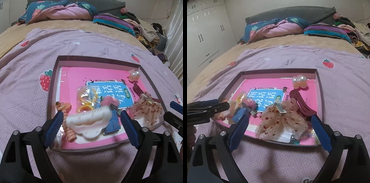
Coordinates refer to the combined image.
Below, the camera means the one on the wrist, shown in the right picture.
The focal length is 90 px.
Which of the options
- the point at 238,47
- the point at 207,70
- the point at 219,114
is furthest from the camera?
the point at 238,47

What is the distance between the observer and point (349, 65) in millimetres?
293

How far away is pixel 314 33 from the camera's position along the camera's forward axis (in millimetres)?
813

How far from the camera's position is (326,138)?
0.223 feet

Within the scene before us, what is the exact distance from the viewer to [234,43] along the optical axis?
87.96 inches

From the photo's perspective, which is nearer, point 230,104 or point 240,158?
point 240,158

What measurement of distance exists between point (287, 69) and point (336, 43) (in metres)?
0.72

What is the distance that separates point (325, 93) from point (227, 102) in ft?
0.84

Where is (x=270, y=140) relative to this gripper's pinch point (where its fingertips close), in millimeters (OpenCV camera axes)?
(-17, 46, 4)

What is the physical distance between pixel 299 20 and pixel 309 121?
1.29 m

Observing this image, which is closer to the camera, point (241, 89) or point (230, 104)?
point (230, 104)

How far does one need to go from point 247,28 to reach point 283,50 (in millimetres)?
1081

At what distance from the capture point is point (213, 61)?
1.03m

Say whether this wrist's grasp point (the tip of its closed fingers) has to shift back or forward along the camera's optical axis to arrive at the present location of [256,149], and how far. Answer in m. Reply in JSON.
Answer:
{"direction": "forward", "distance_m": 0.022}

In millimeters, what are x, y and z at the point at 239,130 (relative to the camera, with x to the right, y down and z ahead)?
(-44, 43, 82)

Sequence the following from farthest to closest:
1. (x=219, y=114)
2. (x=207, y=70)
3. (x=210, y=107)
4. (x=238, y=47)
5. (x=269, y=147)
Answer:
1. (x=238, y=47)
2. (x=207, y=70)
3. (x=219, y=114)
4. (x=269, y=147)
5. (x=210, y=107)

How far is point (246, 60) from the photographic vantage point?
0.52 meters

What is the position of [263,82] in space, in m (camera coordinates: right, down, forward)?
(-0.056, -0.032, 0.312)

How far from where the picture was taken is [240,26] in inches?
73.07

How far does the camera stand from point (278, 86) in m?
0.28

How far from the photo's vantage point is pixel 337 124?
15.1cm

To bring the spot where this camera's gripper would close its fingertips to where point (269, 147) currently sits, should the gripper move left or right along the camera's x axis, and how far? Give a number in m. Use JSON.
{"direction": "left", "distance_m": 0.023}

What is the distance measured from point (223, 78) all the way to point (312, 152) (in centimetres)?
50.2

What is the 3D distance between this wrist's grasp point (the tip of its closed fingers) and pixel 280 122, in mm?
18

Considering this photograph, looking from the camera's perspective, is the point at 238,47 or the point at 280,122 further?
the point at 238,47

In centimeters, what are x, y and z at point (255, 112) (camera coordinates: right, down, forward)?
(-6.0, 5.3, 21.3)

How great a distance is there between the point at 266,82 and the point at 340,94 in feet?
0.82
